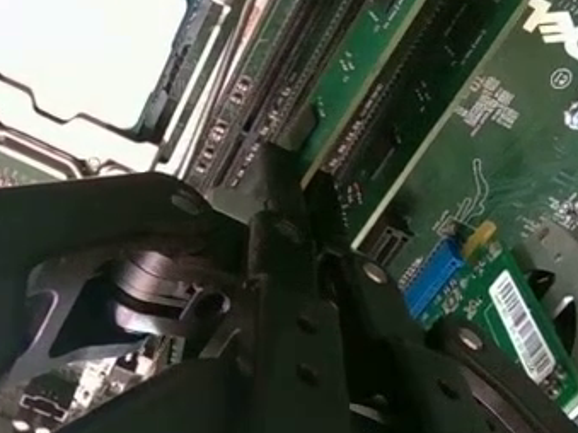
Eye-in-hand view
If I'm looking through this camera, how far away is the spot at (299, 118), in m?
approx. 0.175 m
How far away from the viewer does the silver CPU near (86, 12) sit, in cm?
approx. 15.6 cm
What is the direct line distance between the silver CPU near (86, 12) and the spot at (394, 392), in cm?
approx. 11.3 cm
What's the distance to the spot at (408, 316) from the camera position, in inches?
approx. 4.9 in
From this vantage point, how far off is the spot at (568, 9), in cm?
approx. 16.4 cm
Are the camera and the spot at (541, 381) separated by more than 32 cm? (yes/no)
no
